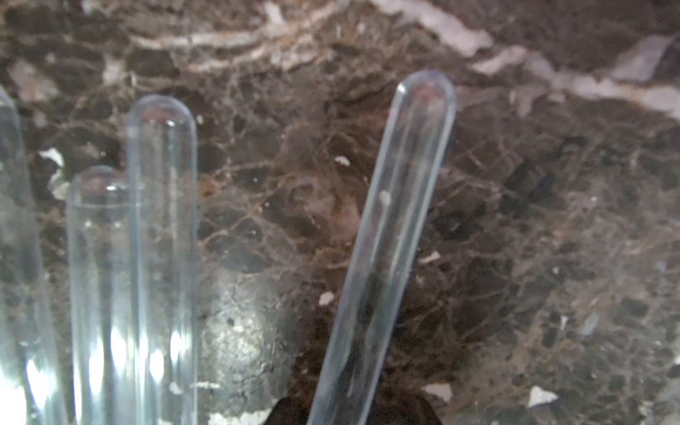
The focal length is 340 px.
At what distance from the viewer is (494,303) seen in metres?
0.089

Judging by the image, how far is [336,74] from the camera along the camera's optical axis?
3.11 inches

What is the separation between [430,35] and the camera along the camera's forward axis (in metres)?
0.076

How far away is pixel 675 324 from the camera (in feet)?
0.287

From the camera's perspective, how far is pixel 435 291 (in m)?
0.089

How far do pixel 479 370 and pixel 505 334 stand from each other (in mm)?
12

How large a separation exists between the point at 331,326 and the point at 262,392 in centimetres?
2.8

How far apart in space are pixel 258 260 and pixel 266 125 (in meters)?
0.032

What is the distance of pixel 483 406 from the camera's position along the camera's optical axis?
95mm

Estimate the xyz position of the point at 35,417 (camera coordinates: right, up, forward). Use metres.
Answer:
(-0.089, -0.056, 0.102)

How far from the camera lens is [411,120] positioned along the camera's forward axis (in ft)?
0.263

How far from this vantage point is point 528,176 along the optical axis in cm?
8.2

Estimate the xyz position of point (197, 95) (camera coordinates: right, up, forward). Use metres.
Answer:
(-0.034, 0.026, 0.081)

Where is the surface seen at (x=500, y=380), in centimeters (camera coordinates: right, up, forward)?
(4.5, -4.4, 9.3)

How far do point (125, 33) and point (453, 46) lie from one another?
0.075 metres

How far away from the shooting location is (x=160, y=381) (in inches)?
3.85

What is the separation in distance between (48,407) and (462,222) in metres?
0.127

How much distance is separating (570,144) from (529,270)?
0.031 metres
